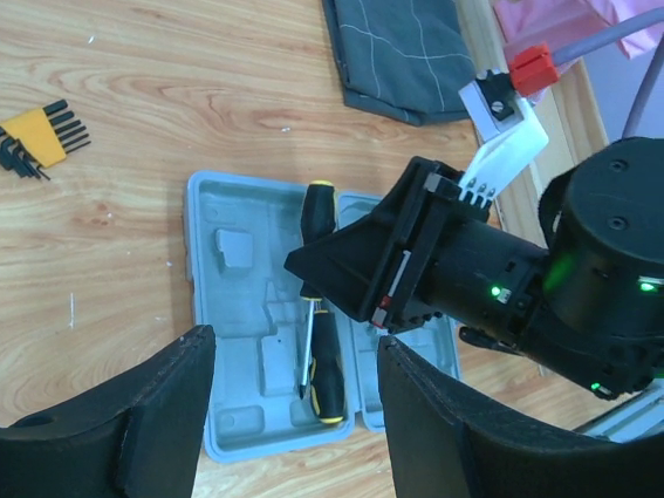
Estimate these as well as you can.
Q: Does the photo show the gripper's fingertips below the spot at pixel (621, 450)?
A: No.
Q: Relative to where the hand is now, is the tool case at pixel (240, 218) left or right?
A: To center on the tool case, the arm must translate left.
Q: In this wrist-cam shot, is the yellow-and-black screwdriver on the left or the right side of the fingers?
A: Compared with the jaws, the yellow-and-black screwdriver is off to the right.
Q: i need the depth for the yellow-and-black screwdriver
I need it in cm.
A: From where the picture was taken, the yellow-and-black screwdriver is about 34.2cm away.
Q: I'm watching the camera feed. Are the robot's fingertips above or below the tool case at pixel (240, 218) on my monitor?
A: The robot's fingertips appear below the tool case at pixel (240, 218) in the picture.
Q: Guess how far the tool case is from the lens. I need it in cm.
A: In this image, the depth of the tool case is roughly 35.6cm.
